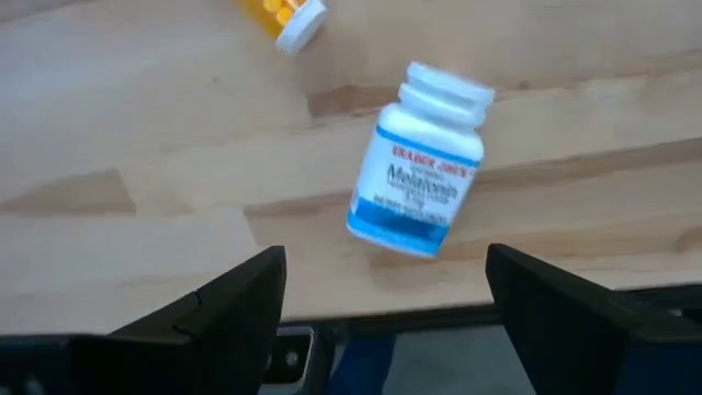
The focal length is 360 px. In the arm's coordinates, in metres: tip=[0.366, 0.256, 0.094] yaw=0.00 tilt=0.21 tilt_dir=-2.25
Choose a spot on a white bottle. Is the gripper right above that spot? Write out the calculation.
White bottle: pixel (422, 159)
Where the gripper would land: (398, 179)
Offset right in the image ≈ 0.010 m
Offset up in the image ≈ 0.010 m
Image right, in the arm's axes = (cos(yaw), sin(yaw)) = (cos(0.00), sin(0.00)) = (1.000, 0.000)
Image up, in the arm's axes = (-sin(yaw), cos(yaw)) = (0.000, 1.000)
Move = offset right × image right + offset up × image up = 0.010 × (1.000, 0.000) + 0.010 × (0.000, 1.000) = (0.010, 0.010) m
Goal = tip + move = (0.366, 0.256) + (0.010, 0.010) = (0.376, 0.266) m
Length of the move = √(0.010² + 0.010²) = 0.014 m
Lined up (within 0.02 m)? 0.014 < 0.02, so yes
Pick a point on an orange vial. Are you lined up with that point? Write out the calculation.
Orange vial: pixel (291, 18)
Where the gripper would land: (398, 179)
Offset right in the image ≈ -0.048 m
Offset up in the image ≈ 0.062 m
Image right, in the arm's axes = (cos(yaw), sin(yaw)) = (cos(0.00), sin(0.00)) = (1.000, 0.000)
Image up, in the arm's axes = (-sin(yaw), cos(yaw)) = (0.000, 1.000)
Move = offset right × image right + offset up × image up = -0.048 × (1.000, 0.000) + 0.062 × (0.000, 1.000) = (-0.048, 0.062) m
Goal = tip + move = (0.366, 0.256) + (-0.048, 0.062) = (0.318, 0.318) m
Length of the move = √((-0.048)² + 0.062²) = 0.078 m
Lined up (within 0.02 m)? 0.078 ≥ 0.02, so no
